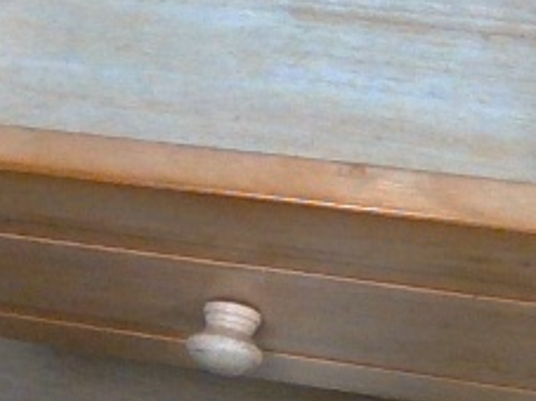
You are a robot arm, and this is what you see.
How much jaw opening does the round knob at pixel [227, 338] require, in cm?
2 centimeters
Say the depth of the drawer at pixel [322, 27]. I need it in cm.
38 centimeters
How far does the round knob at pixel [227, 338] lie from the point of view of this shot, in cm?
29 centimeters
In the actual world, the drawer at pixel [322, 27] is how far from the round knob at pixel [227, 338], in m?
0.16 meters
